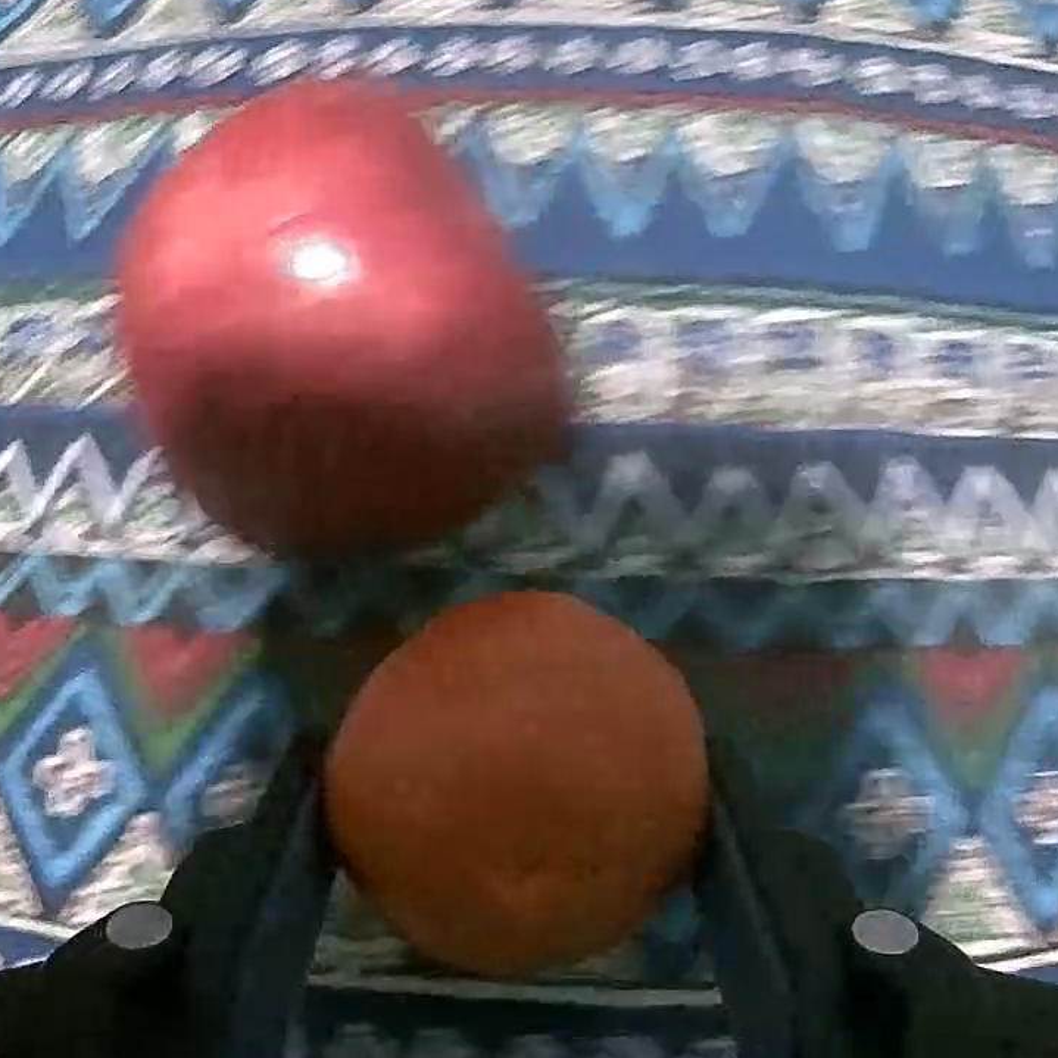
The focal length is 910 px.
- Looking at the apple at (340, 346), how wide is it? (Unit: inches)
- About 2.1 inches.
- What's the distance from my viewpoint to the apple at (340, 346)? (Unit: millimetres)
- 107 millimetres or so.
